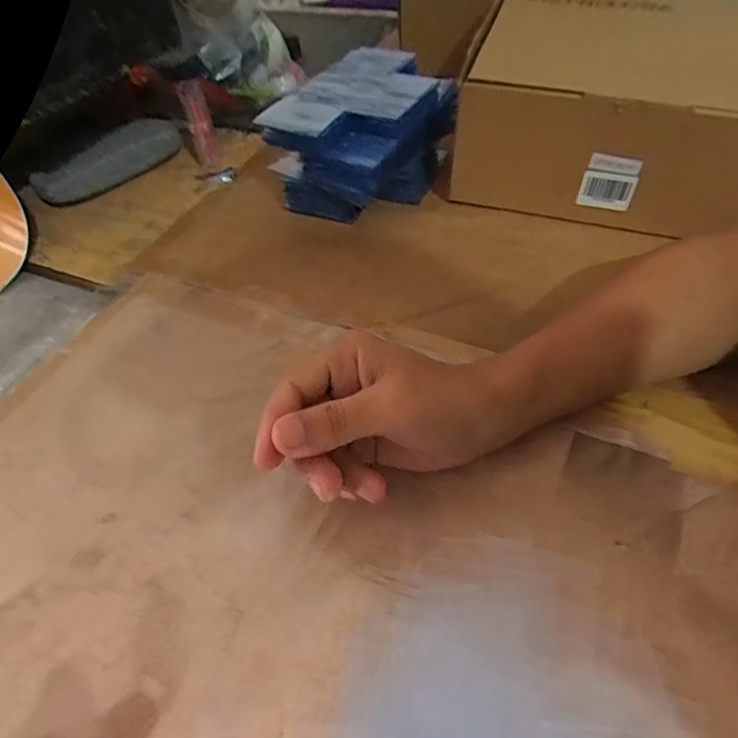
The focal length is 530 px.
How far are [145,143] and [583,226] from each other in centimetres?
47.1

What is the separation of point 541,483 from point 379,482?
0.102 metres

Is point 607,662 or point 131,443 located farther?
point 131,443

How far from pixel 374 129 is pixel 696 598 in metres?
0.406

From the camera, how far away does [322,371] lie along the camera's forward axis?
0.264 meters

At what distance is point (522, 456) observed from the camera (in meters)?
0.309

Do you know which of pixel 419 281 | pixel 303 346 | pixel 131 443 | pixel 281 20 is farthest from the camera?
pixel 281 20

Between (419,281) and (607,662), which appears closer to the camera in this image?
(607,662)

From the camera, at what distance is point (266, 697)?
0.238 m

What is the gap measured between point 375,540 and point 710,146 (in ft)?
1.221

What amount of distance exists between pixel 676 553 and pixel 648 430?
2.99 inches

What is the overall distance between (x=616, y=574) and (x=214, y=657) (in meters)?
0.200

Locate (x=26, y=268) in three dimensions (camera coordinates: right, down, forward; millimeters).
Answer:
(-318, -94, 491)

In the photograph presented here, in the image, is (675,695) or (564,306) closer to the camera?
(675,695)

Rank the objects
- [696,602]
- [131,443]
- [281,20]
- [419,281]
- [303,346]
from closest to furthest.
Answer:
[696,602]
[131,443]
[303,346]
[419,281]
[281,20]

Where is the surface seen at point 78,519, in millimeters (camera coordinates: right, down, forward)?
(-165, 86, 301)

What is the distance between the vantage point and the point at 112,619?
26.2 cm

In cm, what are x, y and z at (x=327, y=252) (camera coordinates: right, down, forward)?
(-3.5, -9.9, 44.9)

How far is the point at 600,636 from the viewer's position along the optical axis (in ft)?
0.804

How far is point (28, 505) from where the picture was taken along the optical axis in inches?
12.08

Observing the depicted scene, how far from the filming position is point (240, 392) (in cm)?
35.4

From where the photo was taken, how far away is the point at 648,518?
0.930 ft

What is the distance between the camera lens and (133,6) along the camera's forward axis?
492 millimetres
